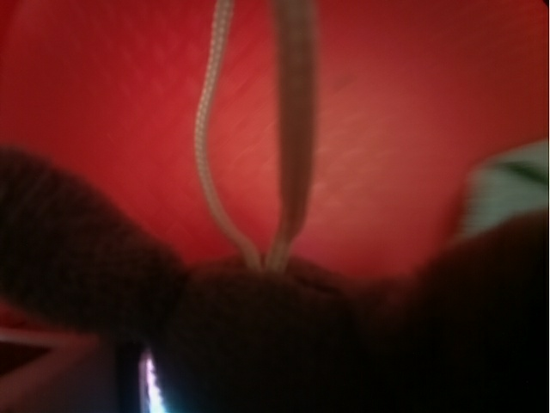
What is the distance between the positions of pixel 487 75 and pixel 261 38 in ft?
0.28

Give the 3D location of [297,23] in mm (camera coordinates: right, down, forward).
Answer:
(13, -66, 97)

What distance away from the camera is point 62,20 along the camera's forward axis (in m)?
0.10

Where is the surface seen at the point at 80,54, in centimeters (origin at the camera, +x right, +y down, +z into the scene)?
(-6.7, -5.7, 9.8)

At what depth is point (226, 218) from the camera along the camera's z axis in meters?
0.10

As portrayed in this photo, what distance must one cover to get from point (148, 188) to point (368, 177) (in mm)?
78

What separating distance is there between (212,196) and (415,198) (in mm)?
72

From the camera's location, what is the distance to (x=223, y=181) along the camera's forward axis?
10.0 centimetres

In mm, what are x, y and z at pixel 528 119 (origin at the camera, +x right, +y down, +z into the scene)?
(101, -35, 96)

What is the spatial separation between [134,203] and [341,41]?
0.305 ft

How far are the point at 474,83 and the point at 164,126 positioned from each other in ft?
0.37

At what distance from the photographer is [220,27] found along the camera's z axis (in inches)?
3.82

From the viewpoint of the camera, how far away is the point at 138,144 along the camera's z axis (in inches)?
3.91

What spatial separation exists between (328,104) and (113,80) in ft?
0.25

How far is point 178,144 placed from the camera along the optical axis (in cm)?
9.9

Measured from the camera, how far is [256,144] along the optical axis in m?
0.10

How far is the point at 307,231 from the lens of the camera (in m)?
0.10

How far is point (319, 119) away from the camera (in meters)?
0.10
